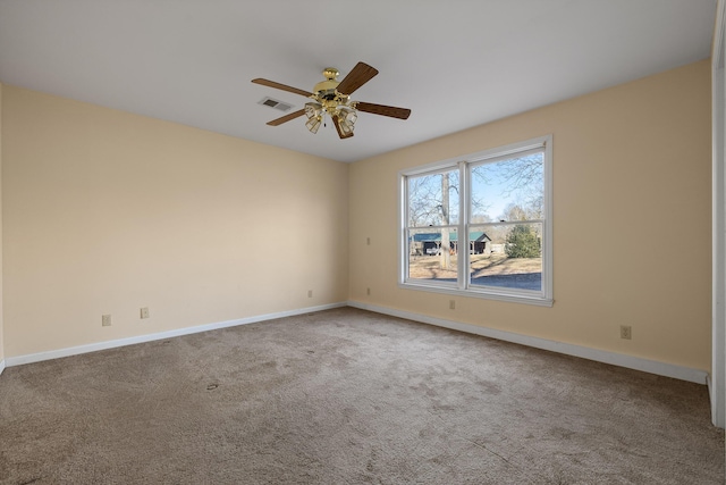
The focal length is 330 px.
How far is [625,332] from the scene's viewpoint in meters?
3.14

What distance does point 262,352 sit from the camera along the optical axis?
3.56m

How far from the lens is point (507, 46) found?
8.29 ft

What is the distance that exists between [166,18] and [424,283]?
4.17m

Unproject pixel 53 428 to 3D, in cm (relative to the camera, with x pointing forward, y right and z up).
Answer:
(210, -194, -117)

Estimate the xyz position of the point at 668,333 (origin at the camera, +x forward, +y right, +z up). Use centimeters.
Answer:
(291, 266, -79)

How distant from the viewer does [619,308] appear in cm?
319

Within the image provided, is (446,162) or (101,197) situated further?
(446,162)

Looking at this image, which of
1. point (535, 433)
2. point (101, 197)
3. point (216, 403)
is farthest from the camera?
point (101, 197)

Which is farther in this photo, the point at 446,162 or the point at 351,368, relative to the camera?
the point at 446,162

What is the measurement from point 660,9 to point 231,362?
4.30 metres

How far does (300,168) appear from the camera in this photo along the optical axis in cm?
548

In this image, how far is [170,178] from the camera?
417 cm

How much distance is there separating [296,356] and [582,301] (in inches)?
117

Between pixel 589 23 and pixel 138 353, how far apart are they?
486 centimetres

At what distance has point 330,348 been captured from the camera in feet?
12.1

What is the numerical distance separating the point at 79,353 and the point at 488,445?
3.99 meters

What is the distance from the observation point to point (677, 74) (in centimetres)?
287

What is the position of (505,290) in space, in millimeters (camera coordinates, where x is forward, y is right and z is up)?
(4137, 1759, -589)

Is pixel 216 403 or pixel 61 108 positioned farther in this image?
pixel 61 108

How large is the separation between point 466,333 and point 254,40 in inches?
153

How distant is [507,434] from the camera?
6.66 ft

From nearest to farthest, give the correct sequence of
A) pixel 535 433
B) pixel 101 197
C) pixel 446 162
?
1. pixel 535 433
2. pixel 101 197
3. pixel 446 162
